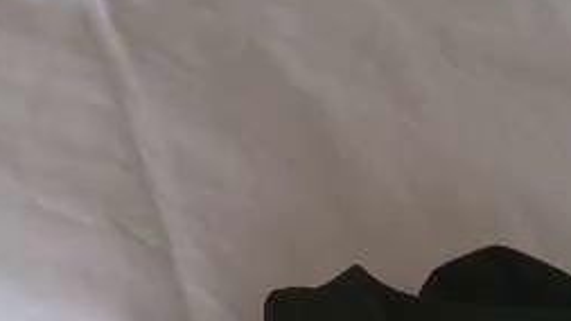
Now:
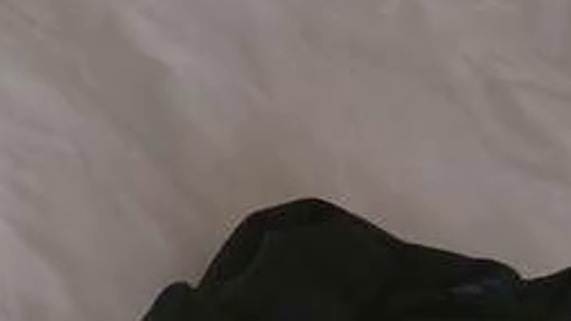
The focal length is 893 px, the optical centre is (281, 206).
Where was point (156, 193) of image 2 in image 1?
[340, 244]
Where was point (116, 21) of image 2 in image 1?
[264, 56]
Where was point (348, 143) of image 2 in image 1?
[509, 168]
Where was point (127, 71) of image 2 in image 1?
[286, 111]
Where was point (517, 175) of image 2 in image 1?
out of view
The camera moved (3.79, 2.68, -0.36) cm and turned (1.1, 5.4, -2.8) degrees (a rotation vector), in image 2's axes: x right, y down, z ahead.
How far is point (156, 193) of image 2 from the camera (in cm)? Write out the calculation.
Same point in image 1: (340, 244)
Lens distortion: small
Corrected for the turn = (340, 244) rotated by (-1.1, -5.4, 2.8) degrees = (253, 262)
Shift in x = 253 - 156 = 97 px
Pixels from centre = 253 - 281 = -28 px
Depth = (focal length · move right - pixels from centre · move ahead) / shift = (893 · 3.79 - (-28) · (-0.36)) / 97 = (3384.47 - 10.08) / 97 = 3374.39 / 97 = 34.8 cm
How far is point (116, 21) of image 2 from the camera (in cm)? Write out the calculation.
Same point in image 1: (264, 56)
Lens distortion: small
Corrected for the turn = (264, 56) rotated by (-1.1, -5.4, 2.8) degrees = (187, 70)
Shift in x = 187 - 116 = 71 px
Pixels from centre = 187 - 281 = -94 px
Depth = (focal length · move right - pixels from centre · move ahead) / shift = (893 · 3.79 - (-94) · (-0.36)) / 71 = (3384.47 - 33.84) / 71 = 3350.63 / 71 = 47.2 cm
